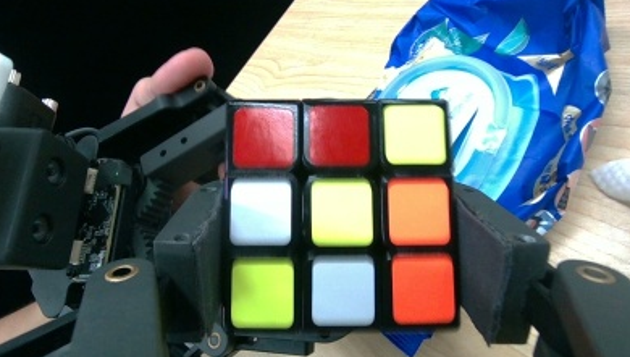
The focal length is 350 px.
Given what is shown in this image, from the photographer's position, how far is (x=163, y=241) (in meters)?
0.066

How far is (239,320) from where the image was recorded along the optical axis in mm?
98

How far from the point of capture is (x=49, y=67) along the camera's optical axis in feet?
1.915

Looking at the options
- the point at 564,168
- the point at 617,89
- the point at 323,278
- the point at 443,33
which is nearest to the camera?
the point at 323,278

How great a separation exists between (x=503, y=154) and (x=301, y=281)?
0.133m

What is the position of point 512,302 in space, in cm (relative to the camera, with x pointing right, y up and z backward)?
(3.9, -2.4, -6.9)

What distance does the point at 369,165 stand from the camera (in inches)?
3.51

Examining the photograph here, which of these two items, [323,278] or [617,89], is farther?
[617,89]

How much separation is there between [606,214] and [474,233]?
0.112 m

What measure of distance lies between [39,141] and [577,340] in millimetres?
133

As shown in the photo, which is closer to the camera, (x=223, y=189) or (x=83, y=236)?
(x=223, y=189)

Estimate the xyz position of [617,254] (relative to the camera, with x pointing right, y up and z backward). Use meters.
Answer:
(0.120, -0.030, -0.141)

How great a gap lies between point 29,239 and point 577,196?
209mm

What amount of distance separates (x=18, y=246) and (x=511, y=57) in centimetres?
23.9

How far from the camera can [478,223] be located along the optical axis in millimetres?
76

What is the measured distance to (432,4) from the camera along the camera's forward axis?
0.243m

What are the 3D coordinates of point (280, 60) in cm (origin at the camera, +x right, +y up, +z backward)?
(-4.0, 13.5, -40.3)

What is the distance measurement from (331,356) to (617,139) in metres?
0.174

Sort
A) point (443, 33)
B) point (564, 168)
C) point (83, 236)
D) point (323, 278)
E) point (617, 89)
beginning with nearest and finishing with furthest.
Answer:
1. point (323, 278)
2. point (83, 236)
3. point (564, 168)
4. point (617, 89)
5. point (443, 33)

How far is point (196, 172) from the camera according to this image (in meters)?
0.141

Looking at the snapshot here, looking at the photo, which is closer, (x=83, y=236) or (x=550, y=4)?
(x=83, y=236)

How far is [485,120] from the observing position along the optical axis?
179 millimetres

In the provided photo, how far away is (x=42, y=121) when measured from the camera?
11.9cm
